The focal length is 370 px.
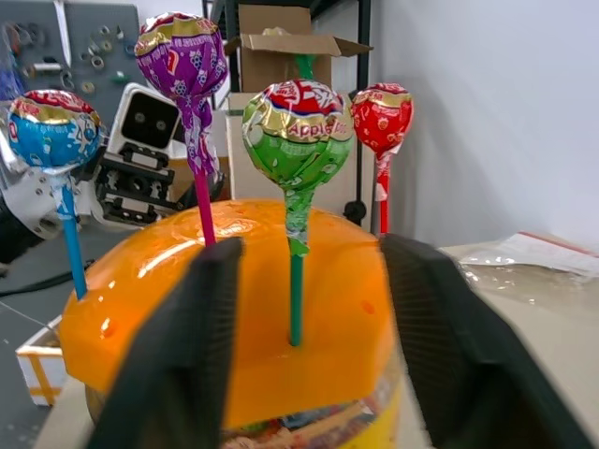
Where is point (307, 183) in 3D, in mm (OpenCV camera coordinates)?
(4, -13, 122)

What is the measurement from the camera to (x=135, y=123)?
288mm

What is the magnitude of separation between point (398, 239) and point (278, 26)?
1.113m

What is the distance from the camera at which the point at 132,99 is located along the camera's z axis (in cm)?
28.1

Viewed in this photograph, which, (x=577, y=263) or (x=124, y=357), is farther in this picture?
(x=577, y=263)

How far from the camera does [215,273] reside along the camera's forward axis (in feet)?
0.254

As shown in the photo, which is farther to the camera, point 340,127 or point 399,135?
point 399,135

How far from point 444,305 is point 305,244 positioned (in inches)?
2.67

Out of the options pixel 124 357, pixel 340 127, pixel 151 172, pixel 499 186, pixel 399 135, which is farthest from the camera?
pixel 499 186

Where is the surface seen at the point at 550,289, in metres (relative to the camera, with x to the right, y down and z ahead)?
(0.376, 0.096, 0.535)

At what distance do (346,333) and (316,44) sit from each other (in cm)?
91.9

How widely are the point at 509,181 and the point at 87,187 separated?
85.2 centimetres

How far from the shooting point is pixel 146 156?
11.59 inches

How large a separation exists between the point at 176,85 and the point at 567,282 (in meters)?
0.628

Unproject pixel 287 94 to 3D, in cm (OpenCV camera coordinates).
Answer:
(-0.2, -4.2, 11.8)

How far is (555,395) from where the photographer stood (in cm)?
6.0

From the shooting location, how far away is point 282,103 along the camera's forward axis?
0.117 metres

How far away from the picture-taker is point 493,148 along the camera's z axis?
33.66 inches

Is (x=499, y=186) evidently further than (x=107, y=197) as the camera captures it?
Yes

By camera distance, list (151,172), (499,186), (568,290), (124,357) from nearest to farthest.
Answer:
(124,357), (151,172), (568,290), (499,186)

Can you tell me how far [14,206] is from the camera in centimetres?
29.7

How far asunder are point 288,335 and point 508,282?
1.759ft

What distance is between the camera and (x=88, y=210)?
0.281 m
